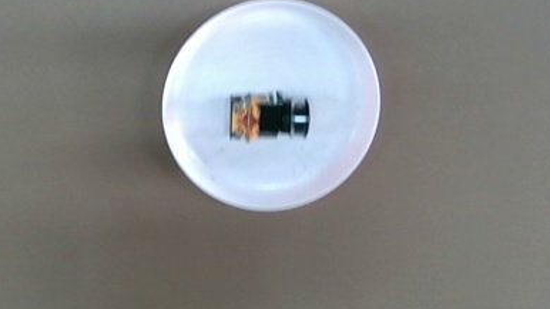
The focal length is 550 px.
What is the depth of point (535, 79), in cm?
48.5
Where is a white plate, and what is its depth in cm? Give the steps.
Location: (289, 46)
Edge pixels: (163, 103), (379, 103)
Size in pixels = 379 − 163 = 216 px
Real size ≈ 18.5 cm
Depth = focal length × real size / size in pixels = 550 × 18.5 / 216 = 47.1 cm
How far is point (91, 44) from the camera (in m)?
0.468
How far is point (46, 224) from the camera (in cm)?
51.9
